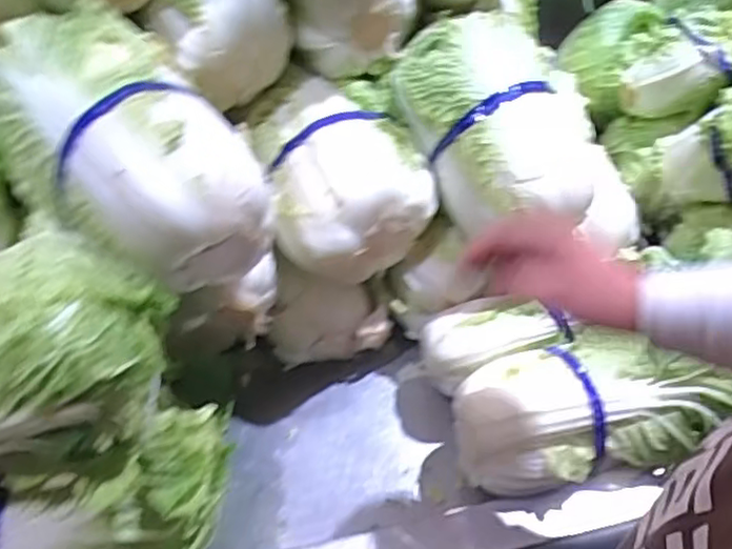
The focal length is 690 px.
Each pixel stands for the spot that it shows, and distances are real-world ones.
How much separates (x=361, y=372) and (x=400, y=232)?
0.638 feet

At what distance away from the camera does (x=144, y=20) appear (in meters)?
0.617

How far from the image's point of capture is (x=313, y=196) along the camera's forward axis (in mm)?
643

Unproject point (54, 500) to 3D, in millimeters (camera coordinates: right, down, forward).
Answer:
(-244, 177, 543)

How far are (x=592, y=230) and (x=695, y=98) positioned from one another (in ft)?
0.689

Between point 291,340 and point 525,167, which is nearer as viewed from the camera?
point 525,167

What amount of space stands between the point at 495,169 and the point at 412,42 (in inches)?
6.27

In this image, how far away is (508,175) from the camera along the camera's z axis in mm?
646

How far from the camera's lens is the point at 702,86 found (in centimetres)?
77.8

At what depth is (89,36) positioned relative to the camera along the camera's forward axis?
52.6cm

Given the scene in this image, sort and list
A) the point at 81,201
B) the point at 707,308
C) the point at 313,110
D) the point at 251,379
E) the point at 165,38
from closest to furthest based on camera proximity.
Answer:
the point at 707,308
the point at 81,201
the point at 165,38
the point at 313,110
the point at 251,379

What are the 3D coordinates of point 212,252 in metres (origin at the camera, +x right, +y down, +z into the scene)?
(-0.118, -0.017, 0.534)

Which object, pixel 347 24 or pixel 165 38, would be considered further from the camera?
pixel 347 24

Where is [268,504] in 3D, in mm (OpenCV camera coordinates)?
(-98, 232, 701)

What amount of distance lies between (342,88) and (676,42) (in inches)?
15.17

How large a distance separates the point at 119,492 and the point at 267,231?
22.9 centimetres

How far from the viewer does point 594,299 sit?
1.515 ft

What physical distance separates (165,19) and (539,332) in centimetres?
44.6

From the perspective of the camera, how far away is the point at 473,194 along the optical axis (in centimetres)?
65.9

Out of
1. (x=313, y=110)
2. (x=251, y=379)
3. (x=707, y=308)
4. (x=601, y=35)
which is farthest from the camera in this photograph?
(x=601, y=35)

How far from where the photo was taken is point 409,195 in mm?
662

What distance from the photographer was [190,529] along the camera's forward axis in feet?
1.985

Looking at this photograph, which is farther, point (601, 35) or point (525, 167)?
point (601, 35)
